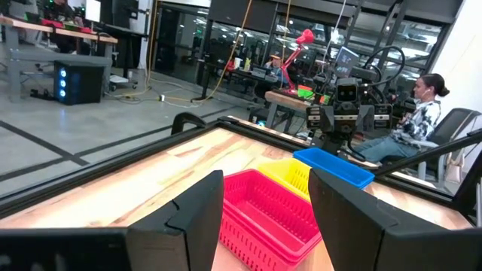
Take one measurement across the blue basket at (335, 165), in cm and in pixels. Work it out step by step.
True size ≈ 15.7 cm
Edges: (299, 150), (370, 182)
Apparent size = √((370 − 299)² + (182 − 150)²) = 78 px
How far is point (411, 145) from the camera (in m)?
2.13
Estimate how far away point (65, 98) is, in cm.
275.1
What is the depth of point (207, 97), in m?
4.67
